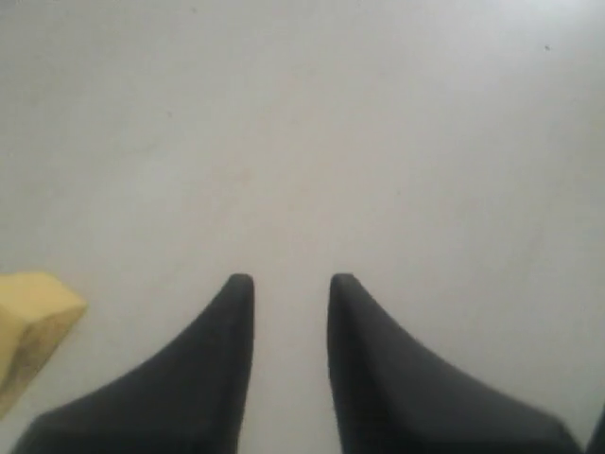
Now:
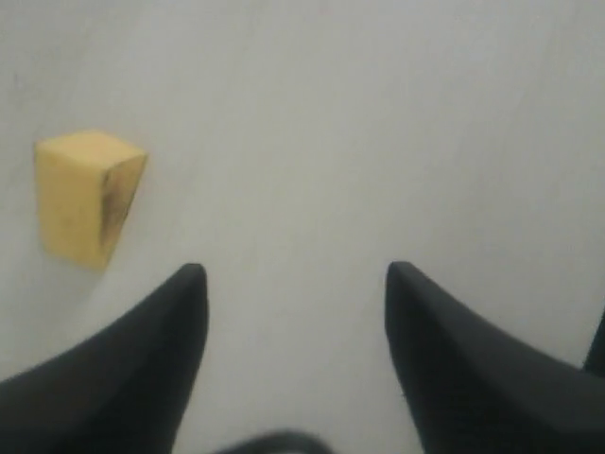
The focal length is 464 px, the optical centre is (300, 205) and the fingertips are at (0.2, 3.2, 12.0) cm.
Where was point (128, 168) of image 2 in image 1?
[55, 322]
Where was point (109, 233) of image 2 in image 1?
[10, 387]
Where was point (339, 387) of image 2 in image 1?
out of view
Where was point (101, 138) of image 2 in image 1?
[44, 282]
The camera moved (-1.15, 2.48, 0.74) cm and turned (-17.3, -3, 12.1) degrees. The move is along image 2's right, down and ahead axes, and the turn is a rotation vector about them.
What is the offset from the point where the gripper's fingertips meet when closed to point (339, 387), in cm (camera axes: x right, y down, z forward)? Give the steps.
In image 1: out of view, so can't triangulate
Estimated depth ≈ 24.6 cm
Right of the camera ≈ 2.1 cm
Down from the camera ≈ 9.5 cm
From the fingertips = (right, down, depth) − fingertips = (2.1, 9.5, 24.6) − (0.2, 3.2, 12.0) = (1.9, 6.3, 12.6) cm
If I closed now, would that point be between the fingertips? no
